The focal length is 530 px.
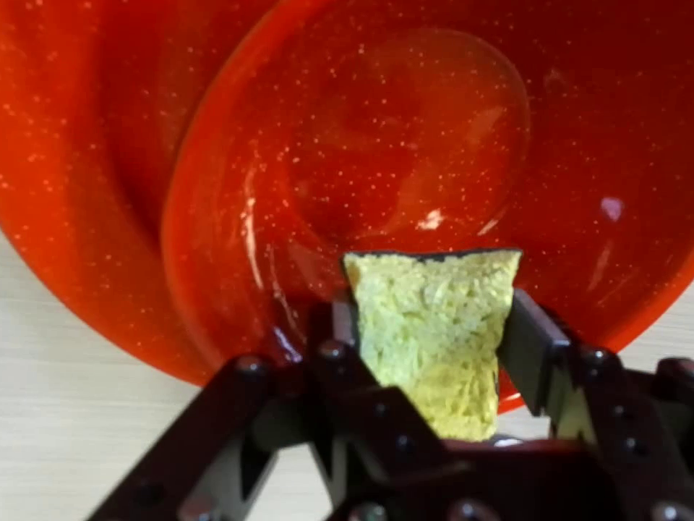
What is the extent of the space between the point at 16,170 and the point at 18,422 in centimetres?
14.2

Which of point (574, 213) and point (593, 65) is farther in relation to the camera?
point (574, 213)

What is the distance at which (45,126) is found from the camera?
151 millimetres

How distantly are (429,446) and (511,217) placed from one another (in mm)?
133

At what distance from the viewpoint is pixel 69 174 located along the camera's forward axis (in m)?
0.160

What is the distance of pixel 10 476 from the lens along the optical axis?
10.15 inches

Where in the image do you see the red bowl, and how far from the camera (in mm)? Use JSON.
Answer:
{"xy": [412, 137], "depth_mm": 187}

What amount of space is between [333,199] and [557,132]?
8.1 cm

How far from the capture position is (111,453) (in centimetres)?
26.1

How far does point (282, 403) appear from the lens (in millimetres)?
115

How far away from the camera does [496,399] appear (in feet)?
0.527

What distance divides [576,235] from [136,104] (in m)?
0.154

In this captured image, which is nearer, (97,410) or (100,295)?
(100,295)

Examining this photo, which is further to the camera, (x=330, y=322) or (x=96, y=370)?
(x=96, y=370)

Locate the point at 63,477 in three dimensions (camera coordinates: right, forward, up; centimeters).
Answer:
(-14.5, 26.5, -11.1)

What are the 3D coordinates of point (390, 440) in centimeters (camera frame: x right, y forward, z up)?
(0.7, 9.1, -3.1)

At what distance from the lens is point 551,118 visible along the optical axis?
0.186 meters

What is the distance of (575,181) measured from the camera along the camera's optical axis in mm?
189
